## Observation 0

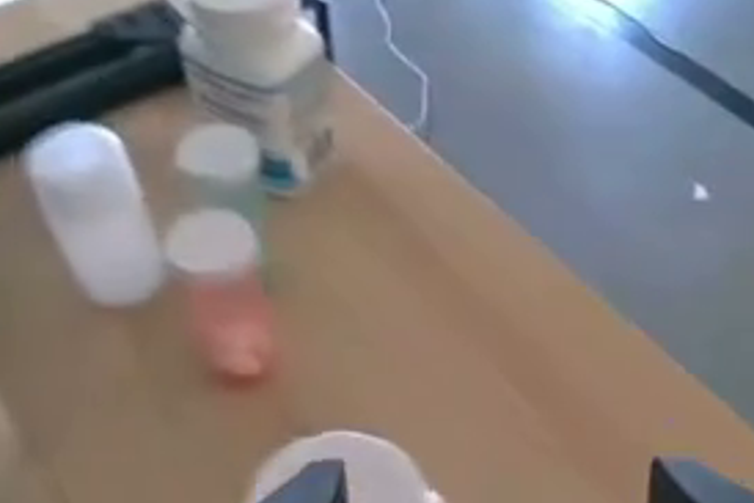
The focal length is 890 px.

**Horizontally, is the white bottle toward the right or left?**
Left

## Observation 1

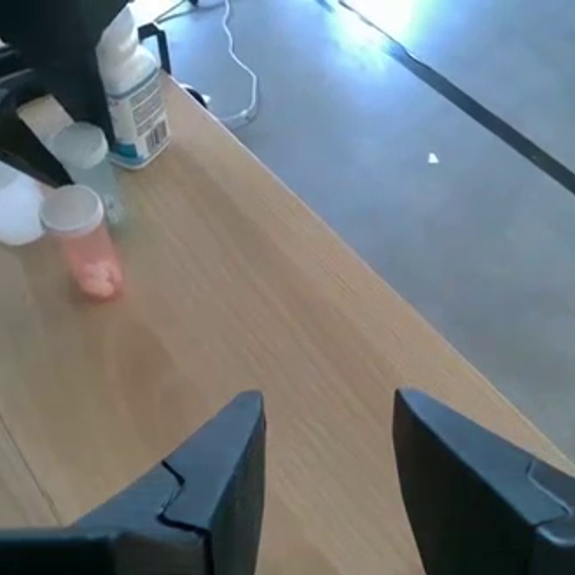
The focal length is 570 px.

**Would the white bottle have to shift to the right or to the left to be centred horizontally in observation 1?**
Right

